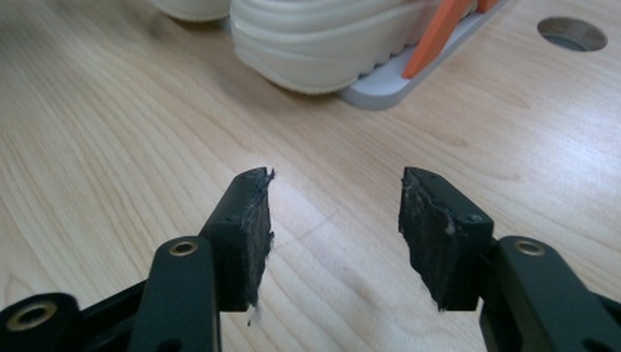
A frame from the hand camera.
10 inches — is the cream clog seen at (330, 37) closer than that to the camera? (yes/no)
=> yes
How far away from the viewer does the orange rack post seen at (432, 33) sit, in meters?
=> Somewhere near 0.189 meters.
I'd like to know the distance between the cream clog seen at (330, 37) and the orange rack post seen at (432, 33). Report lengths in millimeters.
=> Just about 68 millimeters.
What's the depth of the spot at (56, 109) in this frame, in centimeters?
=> Looks like 21.1 centimeters.
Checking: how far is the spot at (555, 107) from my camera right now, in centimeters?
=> 20.5 centimeters.
